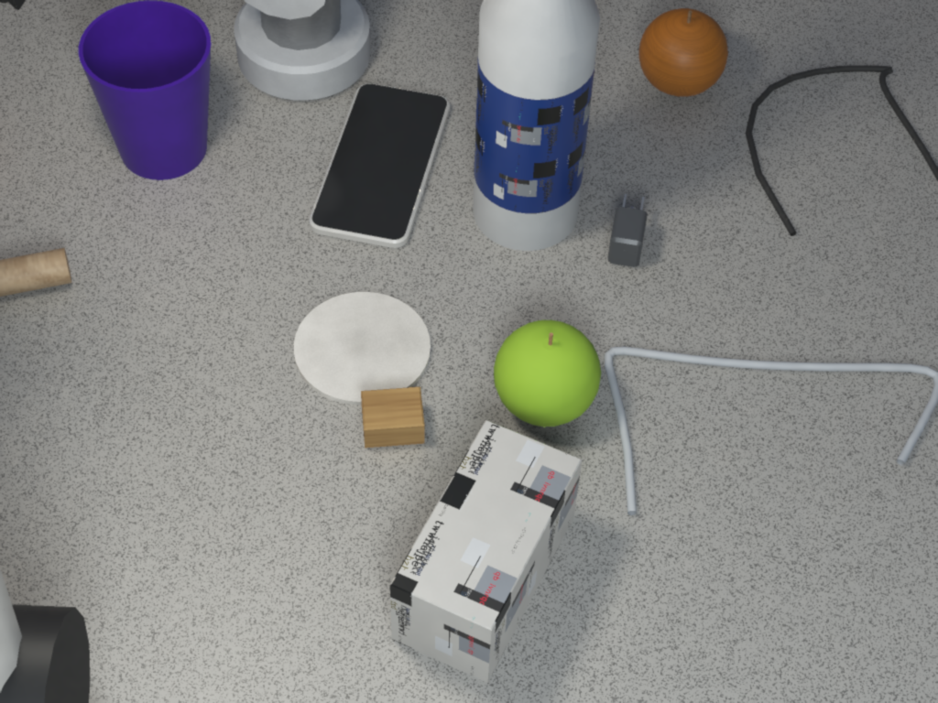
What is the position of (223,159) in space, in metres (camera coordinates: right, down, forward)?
(-0.180, -0.141, 1.221)

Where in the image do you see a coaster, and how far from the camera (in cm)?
(361,346), 111.9 cm

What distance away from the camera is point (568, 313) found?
114.4cm

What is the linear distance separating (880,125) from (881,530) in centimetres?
35.5

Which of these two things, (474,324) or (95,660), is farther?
(474,324)

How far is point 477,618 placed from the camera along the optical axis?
3.045ft

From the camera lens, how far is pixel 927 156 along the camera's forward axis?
1.232 metres

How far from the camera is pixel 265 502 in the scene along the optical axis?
1050 millimetres

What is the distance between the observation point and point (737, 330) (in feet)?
3.734

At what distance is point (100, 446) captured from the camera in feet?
3.517

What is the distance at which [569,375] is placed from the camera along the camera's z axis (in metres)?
1.043

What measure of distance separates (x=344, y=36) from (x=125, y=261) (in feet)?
0.801

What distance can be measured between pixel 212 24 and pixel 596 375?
0.464m

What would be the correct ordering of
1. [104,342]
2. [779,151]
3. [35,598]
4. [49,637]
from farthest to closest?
1. [779,151]
2. [104,342]
3. [35,598]
4. [49,637]

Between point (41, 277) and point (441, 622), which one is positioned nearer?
point (441, 622)

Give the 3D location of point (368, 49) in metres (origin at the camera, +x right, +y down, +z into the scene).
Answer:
(-0.077, -0.230, 1.270)

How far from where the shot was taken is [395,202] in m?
1.189

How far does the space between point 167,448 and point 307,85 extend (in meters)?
0.319
